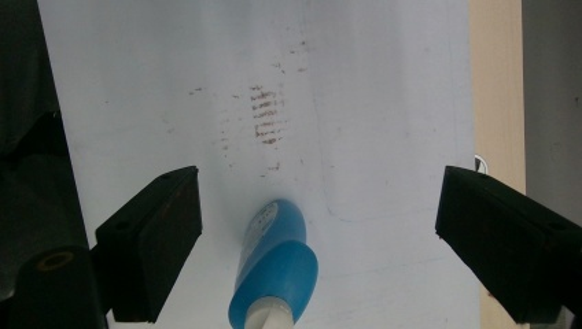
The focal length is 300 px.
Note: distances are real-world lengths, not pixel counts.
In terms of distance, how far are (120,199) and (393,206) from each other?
0.348 meters

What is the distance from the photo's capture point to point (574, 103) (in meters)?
1.112

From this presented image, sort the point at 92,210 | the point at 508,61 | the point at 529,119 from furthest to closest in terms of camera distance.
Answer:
the point at 529,119 → the point at 508,61 → the point at 92,210

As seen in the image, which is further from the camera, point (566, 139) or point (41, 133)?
point (566, 139)

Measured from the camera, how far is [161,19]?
346 millimetres

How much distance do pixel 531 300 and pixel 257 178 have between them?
32.5 cm

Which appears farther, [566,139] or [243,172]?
[566,139]

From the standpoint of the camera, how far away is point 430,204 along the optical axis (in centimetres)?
39.8

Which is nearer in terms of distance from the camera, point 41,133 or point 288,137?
point 288,137

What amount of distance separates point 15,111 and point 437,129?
635 mm

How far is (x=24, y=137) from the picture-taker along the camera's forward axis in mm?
511

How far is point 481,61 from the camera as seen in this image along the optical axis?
393mm

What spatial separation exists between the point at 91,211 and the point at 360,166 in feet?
1.122

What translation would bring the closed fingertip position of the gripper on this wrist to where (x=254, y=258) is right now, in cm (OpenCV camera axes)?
(-3.8, 6.9, 12.7)

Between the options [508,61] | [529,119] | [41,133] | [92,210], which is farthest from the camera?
[529,119]

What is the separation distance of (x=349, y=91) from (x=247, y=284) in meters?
0.258

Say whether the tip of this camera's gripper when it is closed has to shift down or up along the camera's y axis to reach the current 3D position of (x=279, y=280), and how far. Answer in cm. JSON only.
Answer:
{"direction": "down", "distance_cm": 7.7}

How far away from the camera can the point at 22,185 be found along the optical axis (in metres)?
0.471

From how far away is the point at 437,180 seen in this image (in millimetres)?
395

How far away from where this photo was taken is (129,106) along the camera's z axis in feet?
1.165

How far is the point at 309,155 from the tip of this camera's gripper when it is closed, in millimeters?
266

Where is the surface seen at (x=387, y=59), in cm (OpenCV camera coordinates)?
(12.1, -13.0, 37.1)

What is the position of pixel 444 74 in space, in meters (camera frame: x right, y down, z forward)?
(0.196, -0.114, 0.379)

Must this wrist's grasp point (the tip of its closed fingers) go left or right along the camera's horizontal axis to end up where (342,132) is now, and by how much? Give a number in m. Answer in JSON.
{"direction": "right", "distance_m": 0.057}

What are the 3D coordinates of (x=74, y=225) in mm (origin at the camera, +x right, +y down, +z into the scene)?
(-336, 96, 461)

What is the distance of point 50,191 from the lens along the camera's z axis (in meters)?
0.476

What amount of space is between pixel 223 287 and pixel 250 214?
10.5cm
